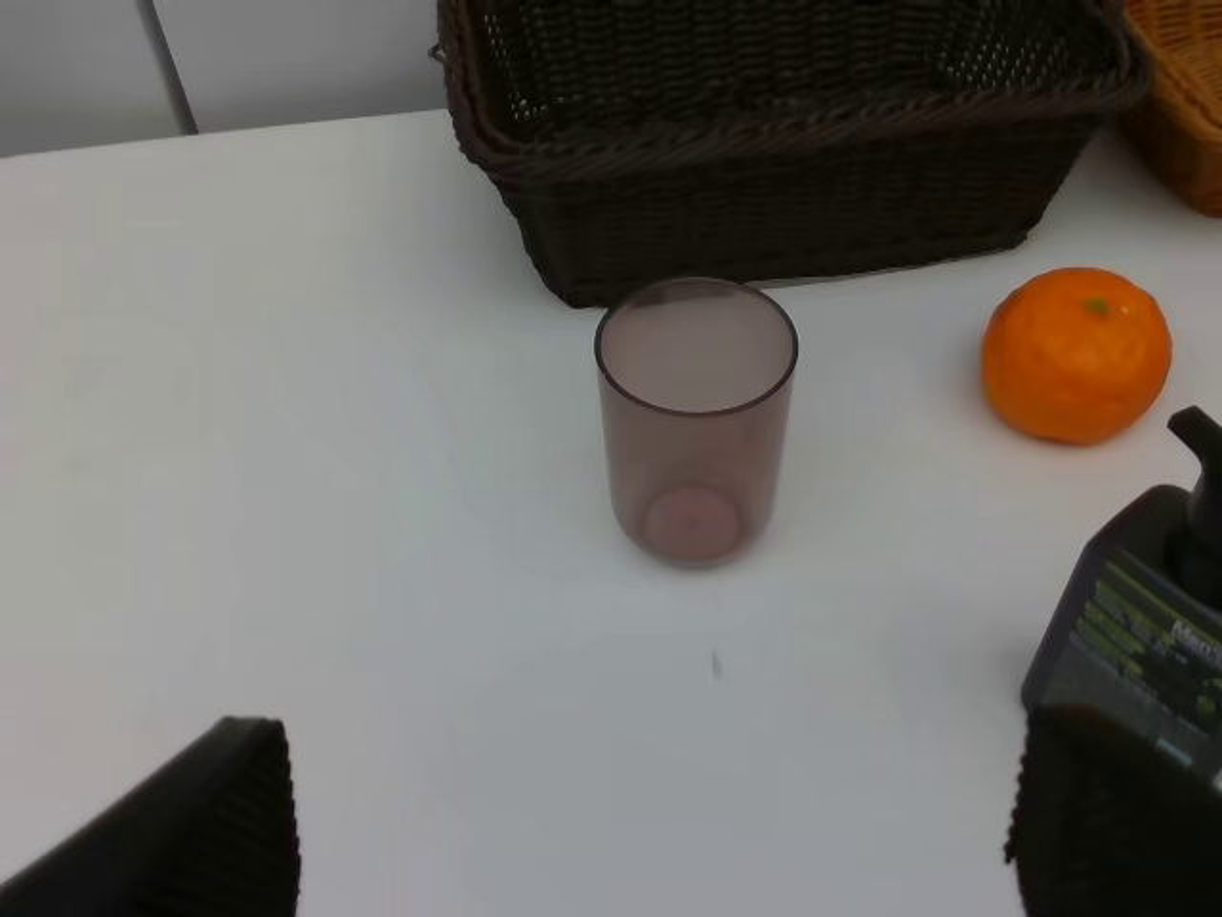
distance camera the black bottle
34.0 cm.

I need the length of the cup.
11.1 cm.

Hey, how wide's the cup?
6.4 cm.

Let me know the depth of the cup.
37.7 cm.

